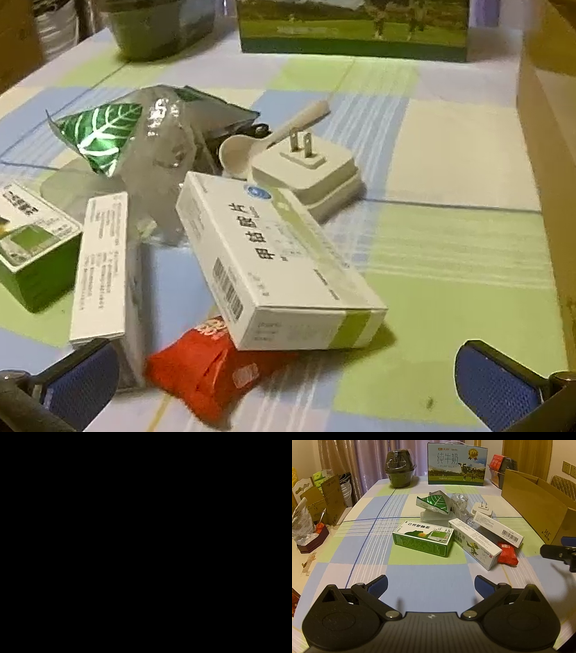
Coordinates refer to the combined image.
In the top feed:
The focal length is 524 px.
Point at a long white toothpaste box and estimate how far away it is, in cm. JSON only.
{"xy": [100, 267], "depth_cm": 25.2}
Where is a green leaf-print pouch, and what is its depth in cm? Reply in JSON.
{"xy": [100, 135], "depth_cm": 34.0}
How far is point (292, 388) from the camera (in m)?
0.231
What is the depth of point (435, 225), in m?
0.324
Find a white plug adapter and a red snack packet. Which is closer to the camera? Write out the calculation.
White plug adapter: pixel (308, 172), depth ≈ 33.4 cm
Red snack packet: pixel (212, 364), depth ≈ 22.3 cm
Comparison: 22.3 < 33.4
Closer: red snack packet
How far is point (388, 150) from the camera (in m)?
0.402
